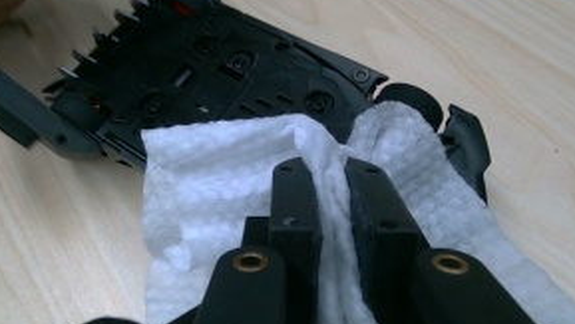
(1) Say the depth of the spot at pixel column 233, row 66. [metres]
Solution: Approx. 0.144 metres.
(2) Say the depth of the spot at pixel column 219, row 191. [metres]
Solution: Approx. 0.091 metres.
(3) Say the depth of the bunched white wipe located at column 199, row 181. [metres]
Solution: Approx. 0.091 metres.
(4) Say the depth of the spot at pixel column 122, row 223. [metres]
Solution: Approx. 0.153 metres.
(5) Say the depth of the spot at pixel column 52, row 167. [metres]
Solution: Approx. 0.169 metres.
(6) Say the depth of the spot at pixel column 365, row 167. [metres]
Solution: Approx. 0.091 metres.
